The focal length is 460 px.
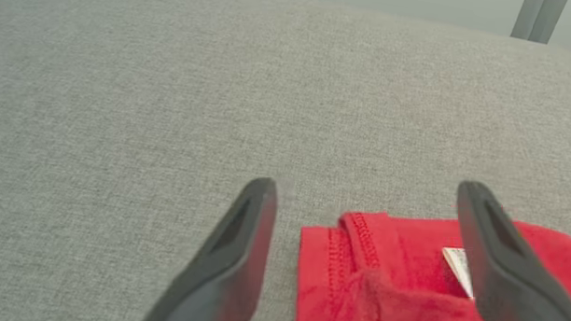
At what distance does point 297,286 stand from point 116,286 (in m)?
0.07

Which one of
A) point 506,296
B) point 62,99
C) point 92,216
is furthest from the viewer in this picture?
point 62,99

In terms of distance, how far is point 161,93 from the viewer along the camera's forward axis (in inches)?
11.03

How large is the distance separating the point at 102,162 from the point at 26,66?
10.9cm

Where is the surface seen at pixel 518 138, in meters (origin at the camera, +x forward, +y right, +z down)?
(0.267, 0.145, -0.014)

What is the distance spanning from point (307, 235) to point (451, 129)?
132 mm

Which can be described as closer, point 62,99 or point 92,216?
point 92,216

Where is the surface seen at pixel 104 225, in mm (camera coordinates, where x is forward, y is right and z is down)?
(208, -77, 28)

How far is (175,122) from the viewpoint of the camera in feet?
0.85

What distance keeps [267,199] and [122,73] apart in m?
0.23

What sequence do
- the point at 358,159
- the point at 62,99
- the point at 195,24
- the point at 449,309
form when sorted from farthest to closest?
the point at 195,24
the point at 62,99
the point at 358,159
the point at 449,309

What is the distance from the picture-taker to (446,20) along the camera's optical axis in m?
0.72

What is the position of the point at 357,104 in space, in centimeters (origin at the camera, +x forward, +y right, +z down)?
(28.4, 4.6, -3.6)

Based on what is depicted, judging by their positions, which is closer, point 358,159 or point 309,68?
point 358,159

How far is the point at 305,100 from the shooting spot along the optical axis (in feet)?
0.93

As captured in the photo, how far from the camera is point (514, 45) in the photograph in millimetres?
395

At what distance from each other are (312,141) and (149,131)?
86mm

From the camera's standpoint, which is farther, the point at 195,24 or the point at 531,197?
the point at 195,24

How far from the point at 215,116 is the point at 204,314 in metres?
0.20

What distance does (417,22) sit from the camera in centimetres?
41.4

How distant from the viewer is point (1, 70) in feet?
0.97

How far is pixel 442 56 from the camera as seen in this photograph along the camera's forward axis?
0.35 metres

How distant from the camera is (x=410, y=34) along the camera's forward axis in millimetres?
385
